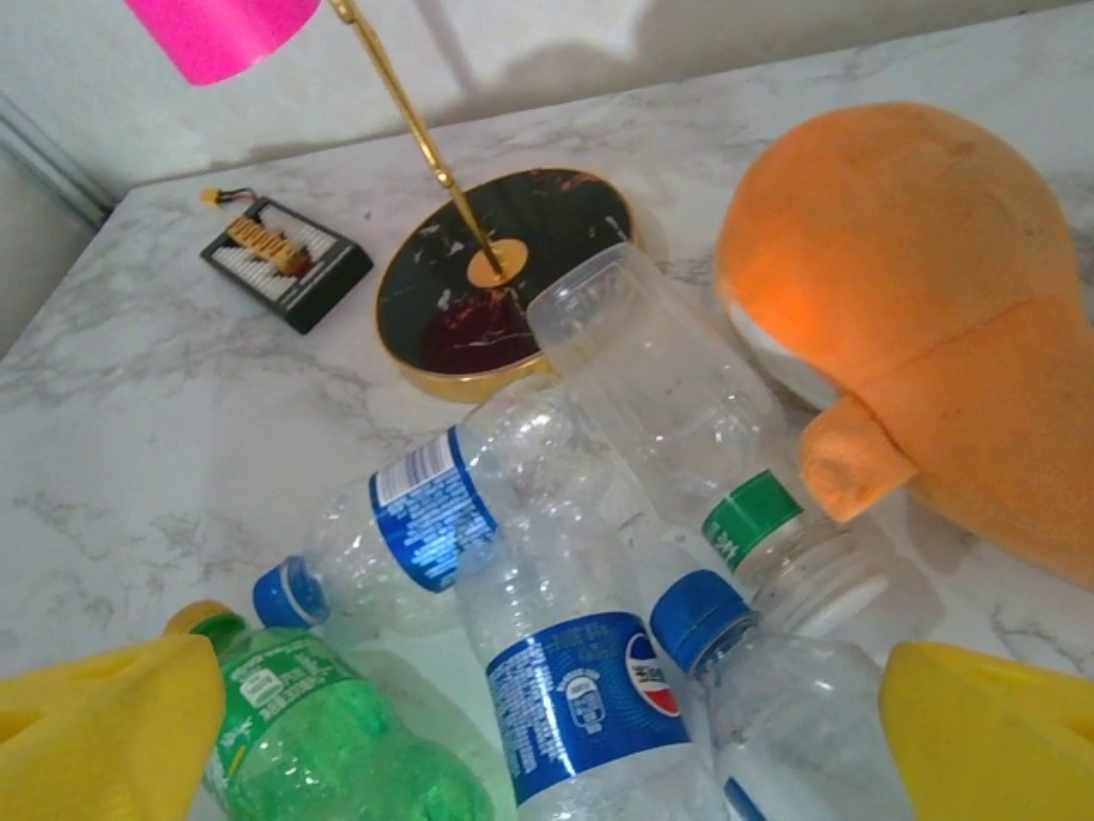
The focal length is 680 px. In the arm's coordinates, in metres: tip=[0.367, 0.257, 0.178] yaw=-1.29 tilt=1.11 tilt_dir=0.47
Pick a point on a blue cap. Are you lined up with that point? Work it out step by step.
Blue cap: at (701, 606)
Spot straight below the gripper: (709, 796)
Gap right in the image ≈ 0.005 m
Gap up in the image ≈ 0.051 m
Image right, in the arm's axes = (cos(yaw), sin(yaw)) = (cos(-1.29), sin(-1.29)) = (0.277, -0.961)
Image up, in the arm's axes = (-sin(yaw), cos(yaw)) = (0.961, 0.277)
Move = gap right · image right + gap up · image up = 0.005 · (0.277, -0.961) + 0.051 · (0.961, 0.277) = (0.050, 0.009) m
New position = tip + move = (0.367, 0.257) + (0.050, 0.009) = (0.417, 0.266) m
Length of the move = √(0.050² + 0.009²) = 0.051 m
Lined up (within 0.02 m)? 0.051 ≥ 0.02, so no
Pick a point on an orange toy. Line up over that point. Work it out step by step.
Orange toy: at (894, 243)
Spot straight below the gripper: (709, 796)
Gap right in the image ≈ 0.085 m
Gap up in the image ≈ 0.140 m
Image right, in the arm's axes = (cos(yaw), sin(yaw)) = (cos(-1.29), sin(-1.29)) = (0.277, -0.961)
Image up, in the arm's axes = (-sin(yaw), cos(yaw)) = (0.961, 0.277)
Move = gap right · image right + gap up · image up = 0.085 · (0.277, -0.961) + 0.140 · (0.961, 0.277) = (0.158, -0.043) m
New position = tip + move = (0.367, 0.257) + (0.158, -0.043) = (0.525, 0.214) m
Length of the move = √(0.158² + (-0.043)²) = 0.164 m
Lined up before moving (within 0.02 m)? 0.164 ≥ 0.02, so no
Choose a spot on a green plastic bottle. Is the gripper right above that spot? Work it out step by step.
Green plastic bottle: at (313, 748)
Spot straight below the gripper: (709, 796)
Gap right in the image ≈ -0.118 m
Gap up in the image ≈ 0.015 m
Image right, in the arm's axes = (cos(yaw), sin(yaw)) = (cos(-1.29), sin(-1.29)) = (0.277, -0.961)
Image up, in the arm's axes = (-sin(yaw), cos(yaw)) = (0.961, 0.277)
Move = gap right · image right + gap up · image up = -0.118 · (0.277, -0.961) + 0.015 · (0.961, 0.277) = (-0.018, 0.118) m
New position = tip + move = (0.367, 0.257) + (-0.018, 0.118) = (0.349, 0.375) m
Length of the move = √((-0.018)² + 0.118²) = 0.119 m
Lined up (within 0.02 m)? 0.119 ≥ 0.02, so no
